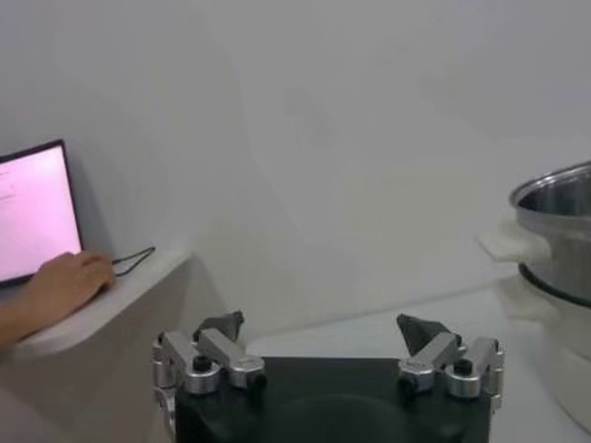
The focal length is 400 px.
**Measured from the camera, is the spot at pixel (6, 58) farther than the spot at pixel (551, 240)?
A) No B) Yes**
B

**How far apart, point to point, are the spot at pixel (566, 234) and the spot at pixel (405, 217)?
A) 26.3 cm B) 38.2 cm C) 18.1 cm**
B

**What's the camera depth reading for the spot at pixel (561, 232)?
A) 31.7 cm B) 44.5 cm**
A

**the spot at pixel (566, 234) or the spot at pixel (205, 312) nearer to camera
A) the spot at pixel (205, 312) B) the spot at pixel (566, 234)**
B

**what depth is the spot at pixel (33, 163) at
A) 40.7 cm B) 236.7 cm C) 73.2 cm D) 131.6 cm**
C

